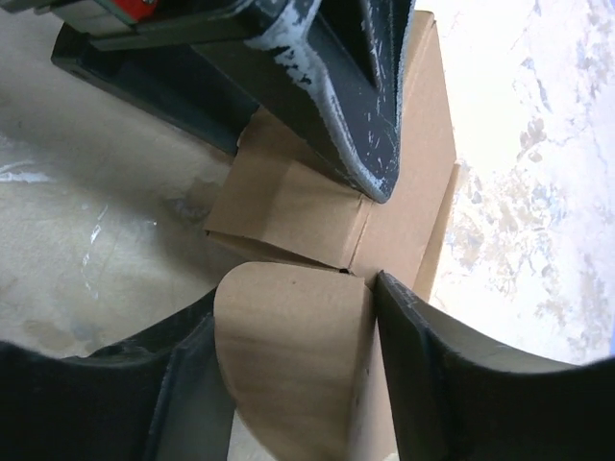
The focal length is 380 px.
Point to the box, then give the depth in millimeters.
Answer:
[289,376], 112 millimeters

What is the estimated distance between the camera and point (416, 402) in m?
0.091

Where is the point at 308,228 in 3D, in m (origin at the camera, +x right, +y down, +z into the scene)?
(-0.002, -0.003, 0.115)

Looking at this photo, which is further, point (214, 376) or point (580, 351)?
point (580, 351)

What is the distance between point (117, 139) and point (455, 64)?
0.272 meters

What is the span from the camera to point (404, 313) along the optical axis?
10.3cm

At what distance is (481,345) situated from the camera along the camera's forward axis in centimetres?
7.8

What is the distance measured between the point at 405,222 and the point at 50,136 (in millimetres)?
154

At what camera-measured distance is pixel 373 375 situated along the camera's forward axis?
0.130 metres

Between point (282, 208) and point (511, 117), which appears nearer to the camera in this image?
point (282, 208)

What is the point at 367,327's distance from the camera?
0.119 meters

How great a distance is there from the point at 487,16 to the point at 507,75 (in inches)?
2.24

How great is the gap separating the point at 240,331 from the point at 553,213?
41.6cm

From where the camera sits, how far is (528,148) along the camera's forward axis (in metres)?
0.382

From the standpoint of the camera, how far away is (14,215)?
148mm

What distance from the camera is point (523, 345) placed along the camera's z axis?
1.204 feet

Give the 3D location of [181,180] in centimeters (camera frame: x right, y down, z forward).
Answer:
(-6.6, -2.8, 18.6)

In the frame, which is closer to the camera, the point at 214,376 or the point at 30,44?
the point at 214,376
